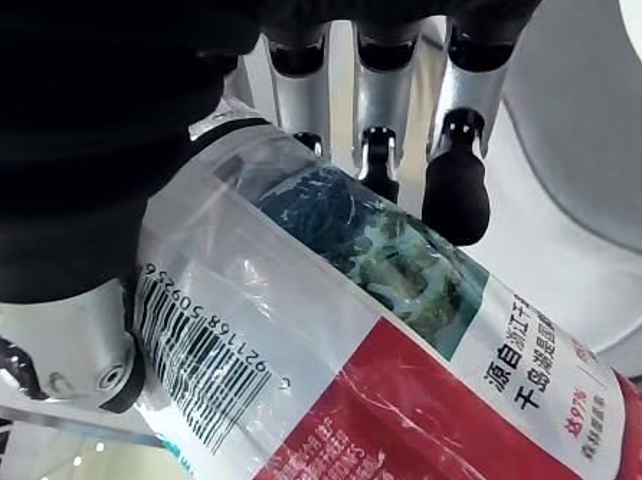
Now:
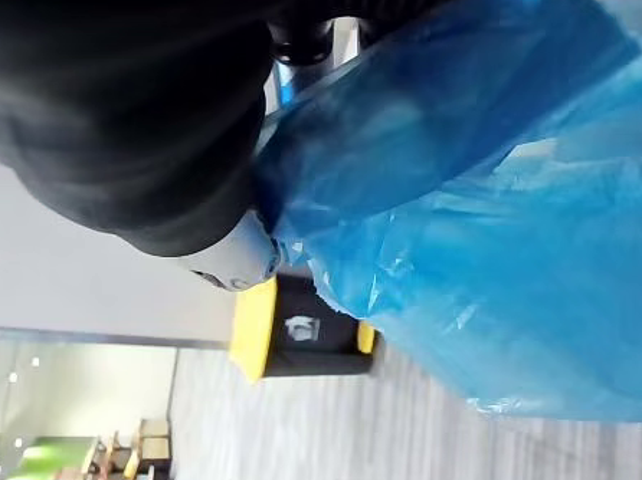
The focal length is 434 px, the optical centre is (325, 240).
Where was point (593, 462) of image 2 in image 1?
out of view
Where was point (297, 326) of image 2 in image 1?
hidden
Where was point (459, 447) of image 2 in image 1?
out of view
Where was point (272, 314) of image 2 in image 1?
hidden
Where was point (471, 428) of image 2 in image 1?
out of view
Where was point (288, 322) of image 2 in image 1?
hidden
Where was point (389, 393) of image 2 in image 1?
out of view
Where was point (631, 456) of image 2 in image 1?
out of view
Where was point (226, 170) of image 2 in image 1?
on the gripper
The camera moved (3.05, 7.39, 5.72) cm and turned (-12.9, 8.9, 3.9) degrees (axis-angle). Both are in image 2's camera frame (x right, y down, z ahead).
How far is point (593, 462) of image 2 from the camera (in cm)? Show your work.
Match in image 1: out of view, so can't triangulate
Estimated depth ≈ 68.3 cm
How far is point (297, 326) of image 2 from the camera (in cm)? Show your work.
Match in image 1: hidden, so can't triangulate
Estimated depth ≈ 126.5 cm
